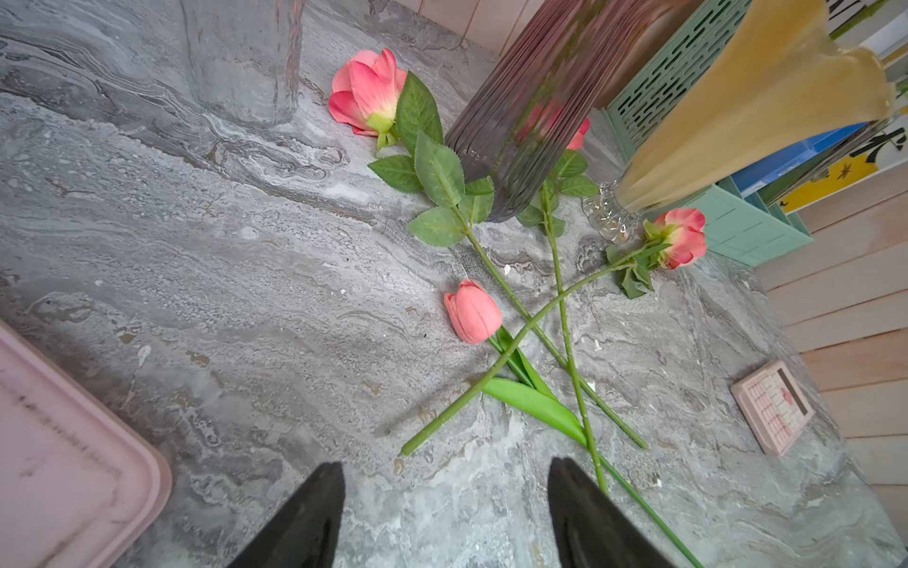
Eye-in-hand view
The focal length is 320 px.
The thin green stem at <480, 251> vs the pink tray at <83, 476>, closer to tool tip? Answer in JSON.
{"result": "pink tray"}
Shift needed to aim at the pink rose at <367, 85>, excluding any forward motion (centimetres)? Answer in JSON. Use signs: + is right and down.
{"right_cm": -6.6, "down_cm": -11.1}
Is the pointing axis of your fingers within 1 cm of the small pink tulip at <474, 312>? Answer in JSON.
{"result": false}
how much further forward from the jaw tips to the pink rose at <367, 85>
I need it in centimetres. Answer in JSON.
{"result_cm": 24.6}
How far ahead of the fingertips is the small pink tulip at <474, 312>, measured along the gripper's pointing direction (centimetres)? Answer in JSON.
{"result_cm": 13.4}
